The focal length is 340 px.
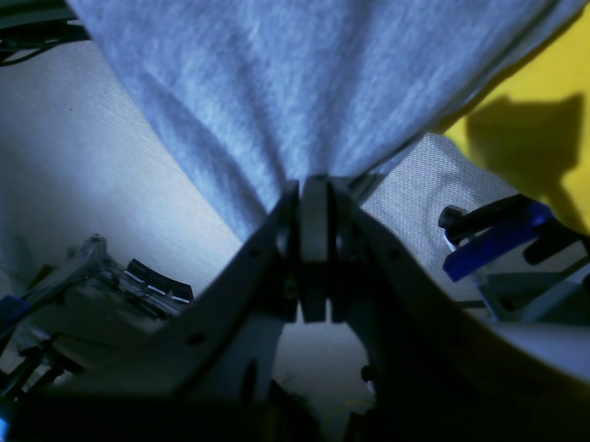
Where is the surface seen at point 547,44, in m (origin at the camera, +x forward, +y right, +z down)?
(0.130, 0.104, -0.073)

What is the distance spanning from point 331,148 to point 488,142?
3.69 inches

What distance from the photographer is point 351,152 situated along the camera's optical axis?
4.91 inches

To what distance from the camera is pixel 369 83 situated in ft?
0.389

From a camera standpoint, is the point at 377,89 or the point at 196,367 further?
the point at 377,89

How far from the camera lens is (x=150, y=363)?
0.054 m

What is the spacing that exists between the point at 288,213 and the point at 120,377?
0.057 m

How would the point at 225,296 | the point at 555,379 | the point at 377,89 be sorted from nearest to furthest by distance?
the point at 555,379, the point at 225,296, the point at 377,89

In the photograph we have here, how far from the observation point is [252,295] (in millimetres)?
71

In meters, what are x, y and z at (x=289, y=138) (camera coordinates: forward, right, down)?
(0.126, -0.002, -0.031)

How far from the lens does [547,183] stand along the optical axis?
0.536 feet

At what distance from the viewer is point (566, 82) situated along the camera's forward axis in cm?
13.6

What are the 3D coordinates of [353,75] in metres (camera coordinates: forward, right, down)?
(0.118, 0.021, -0.052)

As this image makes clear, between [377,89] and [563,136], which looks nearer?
[377,89]

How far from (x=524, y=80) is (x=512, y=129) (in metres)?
0.023

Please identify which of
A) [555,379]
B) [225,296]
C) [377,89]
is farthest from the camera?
[377,89]

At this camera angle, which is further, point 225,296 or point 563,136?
point 563,136

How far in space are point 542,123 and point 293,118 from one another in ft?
0.391

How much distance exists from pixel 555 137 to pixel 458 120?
0.147 ft

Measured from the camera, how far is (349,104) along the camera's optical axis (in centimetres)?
12.1

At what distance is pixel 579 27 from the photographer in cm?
12.4

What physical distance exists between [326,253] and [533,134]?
13.4 cm

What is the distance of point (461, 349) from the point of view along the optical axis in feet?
0.177
